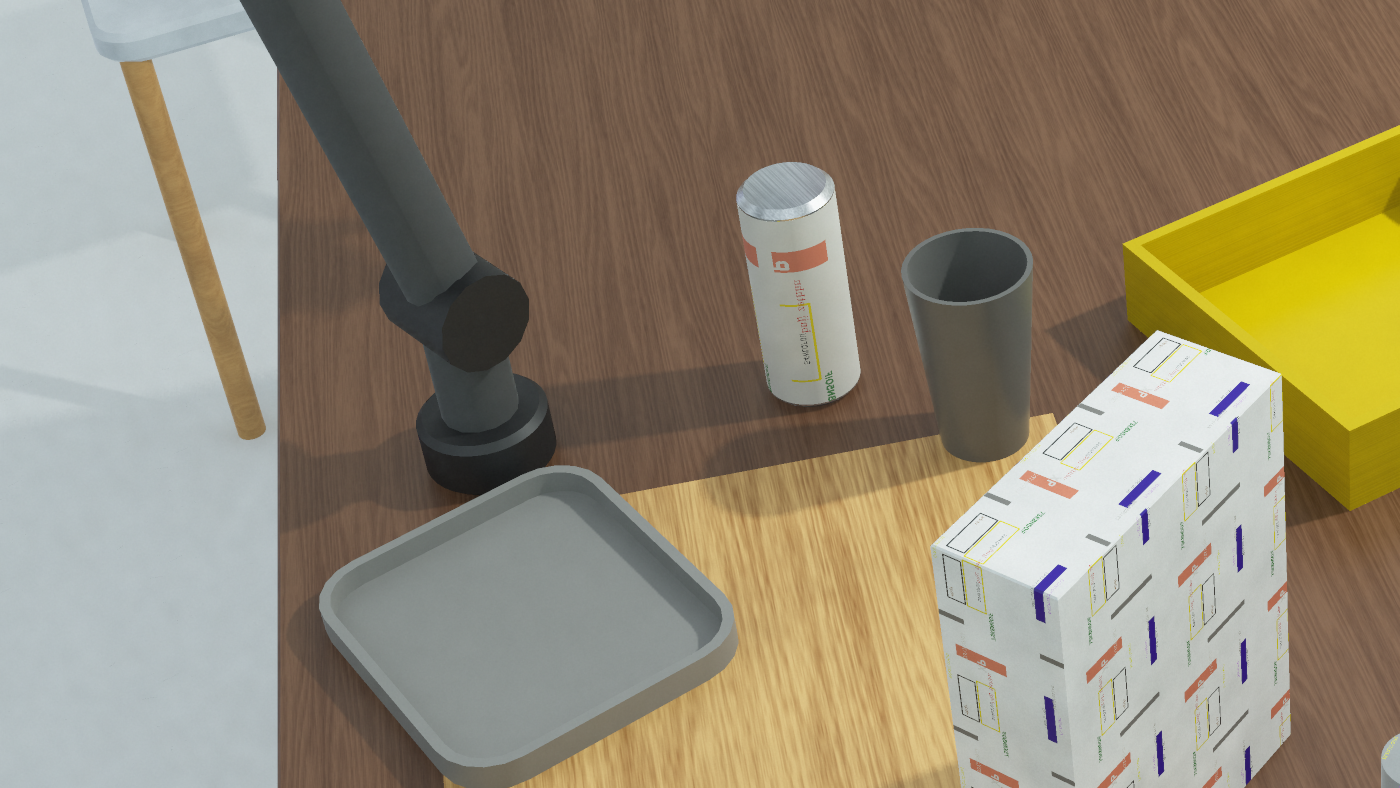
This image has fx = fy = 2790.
distance from the can at (799, 283) to the cup at (974, 337): 11 cm.
nearest to cam (the point at (418, 254)|the box at (1127, 588)): The box at (1127, 588).
3D distance between the tray at (527, 625) and the box at (1127, 588): 41 cm.
lens-to-tray at (527, 625) distance: 144 cm.
